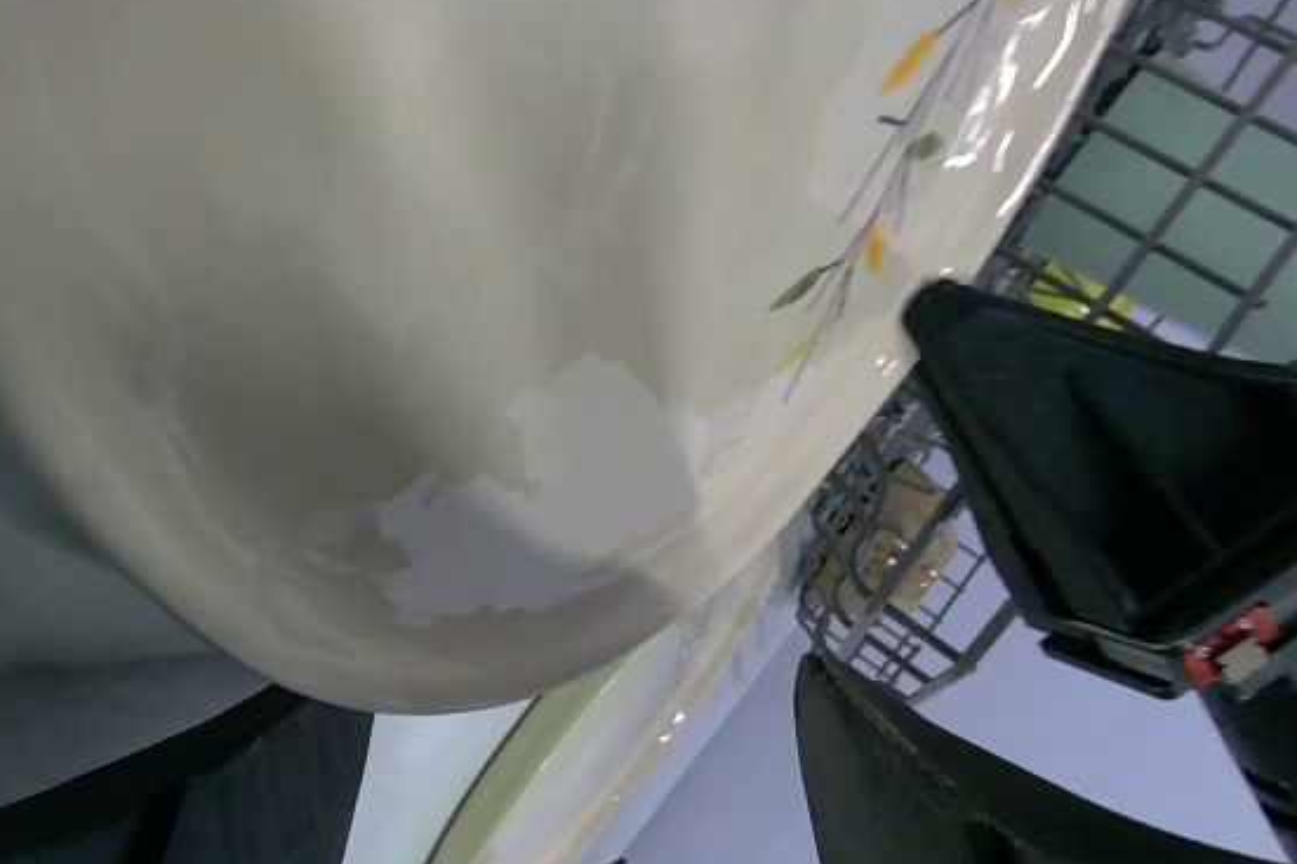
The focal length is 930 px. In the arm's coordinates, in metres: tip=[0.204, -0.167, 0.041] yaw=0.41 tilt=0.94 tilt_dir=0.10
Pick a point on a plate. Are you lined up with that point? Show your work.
Plate: pixel (434, 326)
Spot straight below the gripper: (438, 556)
Error right in the image ≈ 0.008 m
Error up in the image ≈ 0.056 m
Image right, in the arm's axes = (cos(yaw), sin(yaw)) = (cos(0.41), sin(0.41)) = (0.917, 0.399)
Image up, in the arm's axes = (-sin(yaw), cos(yaw)) = (-0.399, 0.917)
Move = error right · image right + error up · image up = 0.008 · (0.917, 0.399) + 0.056 · (-0.399, 0.917) = (-0.015, 0.055) m
New position = tip + move = (0.204, -0.167) + (-0.015, 0.055) = (0.189, -0.112) m
Distance to move = √((-0.015)² + 0.055²) = 0.057 m
Lined up (within 0.02 m)? 0.057 ≥ 0.02, so no
